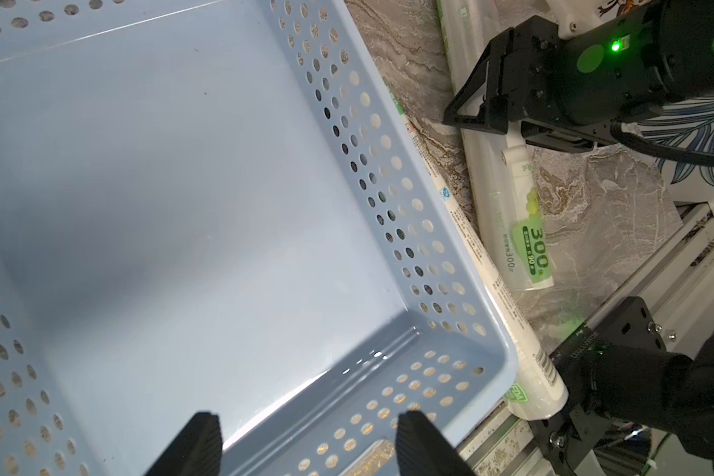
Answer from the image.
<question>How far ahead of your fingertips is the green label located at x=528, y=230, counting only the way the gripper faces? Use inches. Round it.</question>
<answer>approx. 8 in</answer>
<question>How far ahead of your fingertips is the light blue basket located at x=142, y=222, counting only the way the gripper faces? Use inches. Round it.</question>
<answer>approx. 6 in</answer>
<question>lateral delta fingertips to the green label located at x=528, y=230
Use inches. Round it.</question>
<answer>right: 8 in</answer>
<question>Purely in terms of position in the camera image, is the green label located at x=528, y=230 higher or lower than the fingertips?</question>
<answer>higher</answer>
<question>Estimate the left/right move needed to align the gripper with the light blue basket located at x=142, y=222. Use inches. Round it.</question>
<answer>left: 4 in</answer>
